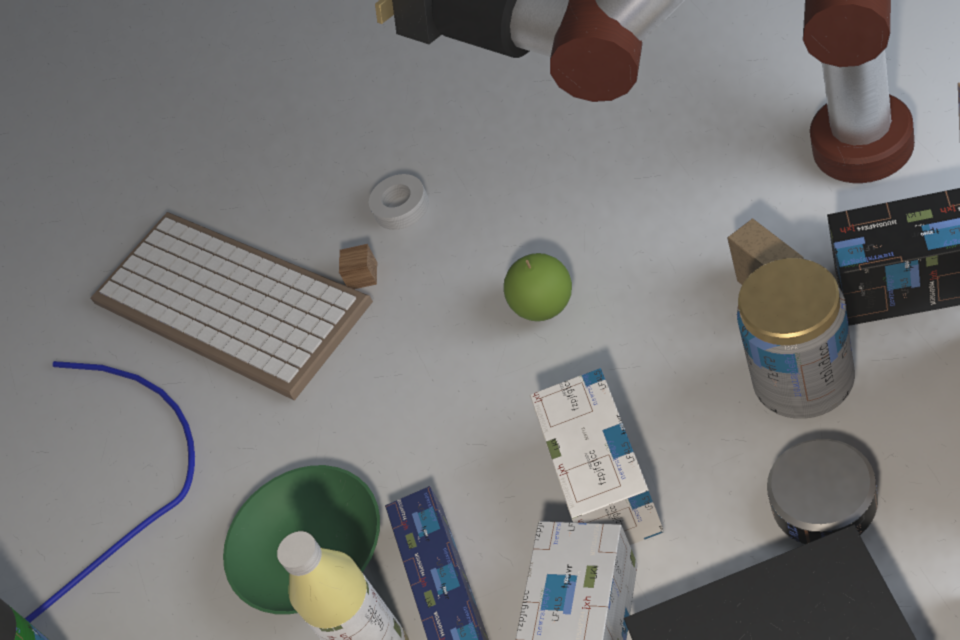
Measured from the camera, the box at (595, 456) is 119 cm away.
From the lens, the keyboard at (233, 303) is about 148 cm away.
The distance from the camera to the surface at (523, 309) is 135 cm.
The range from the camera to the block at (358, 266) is 145 cm.
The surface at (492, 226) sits 147 cm from the camera.
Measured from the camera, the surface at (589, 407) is 122 cm away.
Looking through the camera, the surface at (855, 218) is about 125 cm away.
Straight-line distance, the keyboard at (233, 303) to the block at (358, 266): 14 cm.
